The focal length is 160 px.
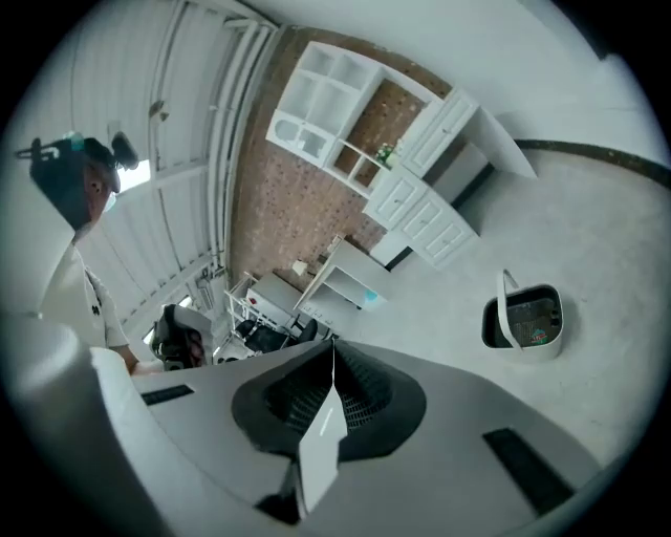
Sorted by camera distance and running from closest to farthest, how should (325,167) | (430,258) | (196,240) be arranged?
(430,258) → (325,167) → (196,240)

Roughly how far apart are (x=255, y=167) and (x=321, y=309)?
2.07 meters

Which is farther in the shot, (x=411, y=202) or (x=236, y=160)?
(x=236, y=160)

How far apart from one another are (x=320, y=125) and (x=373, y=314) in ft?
6.34

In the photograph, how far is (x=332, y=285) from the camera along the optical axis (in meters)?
1.70

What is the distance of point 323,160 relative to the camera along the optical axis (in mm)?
1207

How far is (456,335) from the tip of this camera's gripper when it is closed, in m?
0.91

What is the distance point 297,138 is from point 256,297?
221.6 cm

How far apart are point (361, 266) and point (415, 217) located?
2.716ft

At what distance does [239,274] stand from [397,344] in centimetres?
339.9

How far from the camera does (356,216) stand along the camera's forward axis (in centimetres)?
174.2

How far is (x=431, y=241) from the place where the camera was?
0.99 m

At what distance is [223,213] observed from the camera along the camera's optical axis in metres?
2.09

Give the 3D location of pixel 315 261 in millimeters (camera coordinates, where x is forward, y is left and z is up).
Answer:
(2318, 281, 40)

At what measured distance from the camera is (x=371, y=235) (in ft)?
5.96

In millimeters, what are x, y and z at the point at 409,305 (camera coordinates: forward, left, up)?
(1191, -612, -336)

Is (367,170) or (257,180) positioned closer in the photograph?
(367,170)

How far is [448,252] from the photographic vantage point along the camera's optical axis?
3.223 ft

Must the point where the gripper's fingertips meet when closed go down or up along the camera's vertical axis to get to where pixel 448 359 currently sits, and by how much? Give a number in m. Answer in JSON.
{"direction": "down", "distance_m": 0.418}

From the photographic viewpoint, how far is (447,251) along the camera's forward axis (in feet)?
3.22

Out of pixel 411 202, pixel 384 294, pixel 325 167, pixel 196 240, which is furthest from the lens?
pixel 196 240

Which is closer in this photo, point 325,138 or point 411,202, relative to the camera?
point 411,202

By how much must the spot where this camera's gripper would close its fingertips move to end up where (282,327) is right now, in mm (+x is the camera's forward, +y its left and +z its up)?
(2479, 894, -1057)

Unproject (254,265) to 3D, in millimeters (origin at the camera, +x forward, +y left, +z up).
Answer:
(2861, 1539, -29)

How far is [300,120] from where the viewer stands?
103.4 centimetres

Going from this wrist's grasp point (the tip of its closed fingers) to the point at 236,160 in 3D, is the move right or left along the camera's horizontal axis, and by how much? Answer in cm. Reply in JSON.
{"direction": "left", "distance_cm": 127.8}

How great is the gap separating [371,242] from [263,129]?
1.87m
